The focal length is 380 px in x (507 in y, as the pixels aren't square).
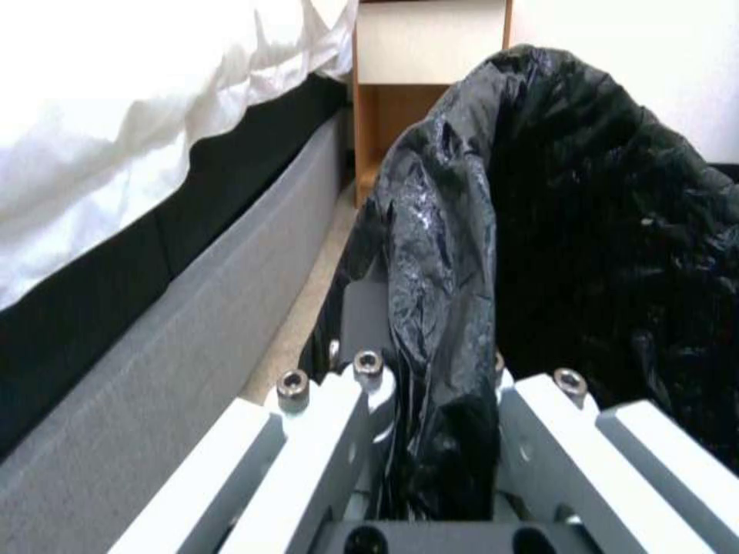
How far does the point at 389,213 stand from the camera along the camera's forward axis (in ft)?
0.396

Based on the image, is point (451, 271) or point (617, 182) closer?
point (451, 271)

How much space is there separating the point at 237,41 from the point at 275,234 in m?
0.287

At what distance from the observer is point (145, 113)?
32.7 centimetres

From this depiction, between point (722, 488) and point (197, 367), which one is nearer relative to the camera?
point (722, 488)

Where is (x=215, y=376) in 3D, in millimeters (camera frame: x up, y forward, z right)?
(-110, 547, -226)

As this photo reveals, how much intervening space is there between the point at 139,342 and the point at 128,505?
0.136 meters

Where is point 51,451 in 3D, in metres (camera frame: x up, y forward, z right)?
(-0.118, 0.330, -0.285)

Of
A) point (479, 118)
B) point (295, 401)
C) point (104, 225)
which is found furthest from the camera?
point (104, 225)

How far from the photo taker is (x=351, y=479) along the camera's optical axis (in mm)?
84

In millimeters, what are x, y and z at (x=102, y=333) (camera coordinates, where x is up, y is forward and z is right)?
(-45, 390, -281)

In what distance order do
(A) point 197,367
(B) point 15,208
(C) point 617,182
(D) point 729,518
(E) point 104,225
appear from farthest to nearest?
(A) point 197,367 > (E) point 104,225 > (B) point 15,208 > (C) point 617,182 > (D) point 729,518

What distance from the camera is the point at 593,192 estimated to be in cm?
18.2

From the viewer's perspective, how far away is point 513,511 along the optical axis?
0.301 feet

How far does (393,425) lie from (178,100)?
37.1cm

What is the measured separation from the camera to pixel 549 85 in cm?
14.5

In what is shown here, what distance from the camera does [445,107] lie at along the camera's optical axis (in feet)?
0.423

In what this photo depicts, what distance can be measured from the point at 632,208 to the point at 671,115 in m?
1.318

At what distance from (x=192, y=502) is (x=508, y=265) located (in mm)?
174

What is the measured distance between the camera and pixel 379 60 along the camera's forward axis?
96.3 cm

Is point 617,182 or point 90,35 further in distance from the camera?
point 90,35

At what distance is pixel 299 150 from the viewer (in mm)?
889

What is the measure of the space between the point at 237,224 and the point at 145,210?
10.83 inches
